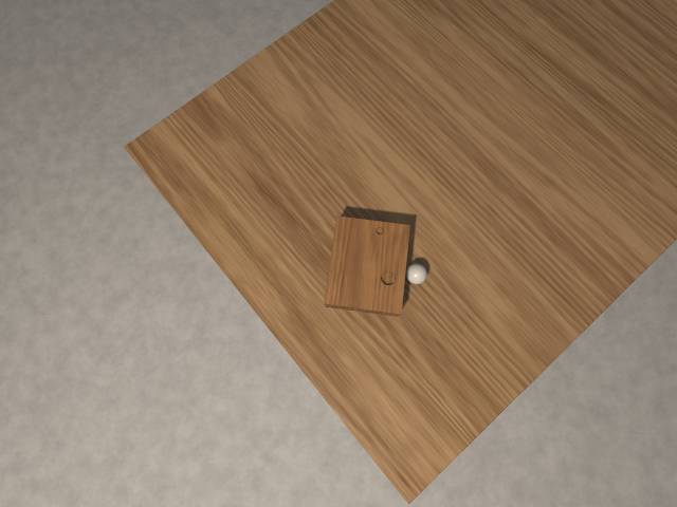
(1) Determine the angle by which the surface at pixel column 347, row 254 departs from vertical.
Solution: About 90°
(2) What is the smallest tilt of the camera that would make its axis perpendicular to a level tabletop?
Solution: About 14°
